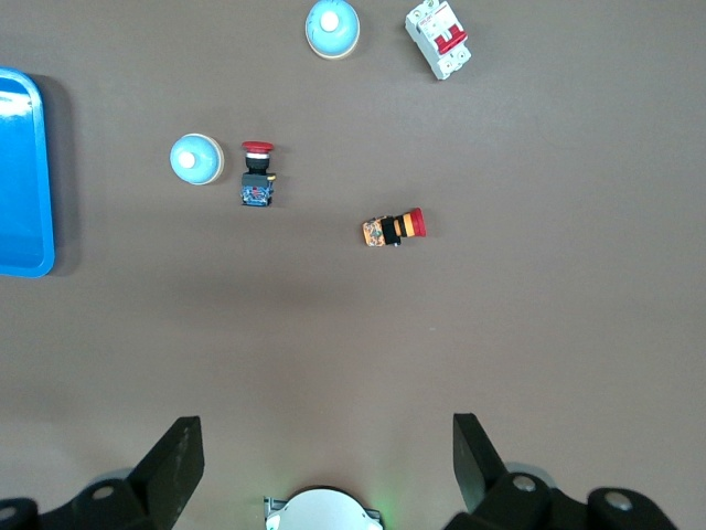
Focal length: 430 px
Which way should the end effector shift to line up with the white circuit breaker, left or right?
right
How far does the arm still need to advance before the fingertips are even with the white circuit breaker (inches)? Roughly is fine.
About 12 inches.
